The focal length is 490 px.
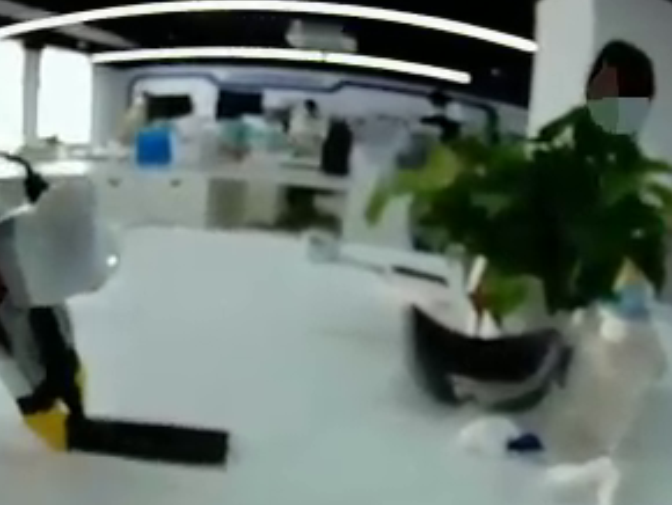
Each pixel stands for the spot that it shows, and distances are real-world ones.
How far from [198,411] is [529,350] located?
0.34m

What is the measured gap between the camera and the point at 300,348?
0.56 meters

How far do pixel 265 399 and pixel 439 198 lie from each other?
0.30 metres

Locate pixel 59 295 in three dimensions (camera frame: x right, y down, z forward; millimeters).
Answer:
(-176, 22, 277)

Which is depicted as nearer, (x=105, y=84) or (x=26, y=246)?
(x=26, y=246)

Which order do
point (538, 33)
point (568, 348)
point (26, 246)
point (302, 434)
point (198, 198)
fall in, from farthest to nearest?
point (538, 33), point (198, 198), point (568, 348), point (302, 434), point (26, 246)

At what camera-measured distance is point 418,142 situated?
337.9 centimetres

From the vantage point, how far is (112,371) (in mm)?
453

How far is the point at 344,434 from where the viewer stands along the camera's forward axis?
1.324ft

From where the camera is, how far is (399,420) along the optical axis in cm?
43.6

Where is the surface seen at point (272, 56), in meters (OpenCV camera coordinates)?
(-0.653, -2.265, 5.268)

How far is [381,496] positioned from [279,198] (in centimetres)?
479.9

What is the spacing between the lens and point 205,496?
30.1 cm

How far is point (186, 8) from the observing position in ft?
14.87

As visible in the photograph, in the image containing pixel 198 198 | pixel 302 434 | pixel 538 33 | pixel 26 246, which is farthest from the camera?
pixel 538 33

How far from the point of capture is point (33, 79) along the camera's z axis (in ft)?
15.40

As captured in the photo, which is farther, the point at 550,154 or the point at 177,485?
the point at 550,154

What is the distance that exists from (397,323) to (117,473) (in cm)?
46.3

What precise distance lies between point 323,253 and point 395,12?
14.381ft

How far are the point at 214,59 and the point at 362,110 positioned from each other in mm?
1765

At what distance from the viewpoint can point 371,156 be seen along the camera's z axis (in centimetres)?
344.5

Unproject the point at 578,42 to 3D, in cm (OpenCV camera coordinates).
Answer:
(151.7, -136.7, 260.6)

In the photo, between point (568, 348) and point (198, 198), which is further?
point (198, 198)
